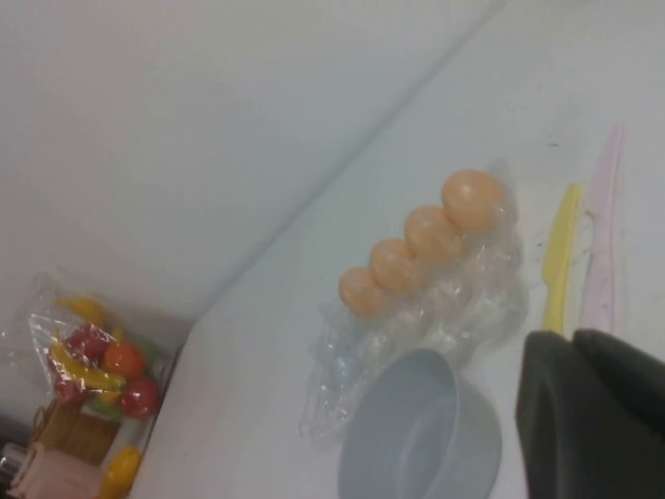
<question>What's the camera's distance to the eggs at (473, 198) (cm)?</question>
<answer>Approximately 46.1 cm</answer>
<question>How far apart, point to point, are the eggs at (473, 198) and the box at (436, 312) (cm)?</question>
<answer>Approximately 9.5 cm</answer>
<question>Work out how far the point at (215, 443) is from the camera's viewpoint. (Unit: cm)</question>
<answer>Approximately 83.5 cm</answer>
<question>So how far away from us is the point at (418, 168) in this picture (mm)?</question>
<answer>Approximately 704 mm</answer>
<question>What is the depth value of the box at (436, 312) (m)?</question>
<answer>Approximately 0.493 m</answer>
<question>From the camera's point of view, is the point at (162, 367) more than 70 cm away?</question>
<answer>Yep</answer>
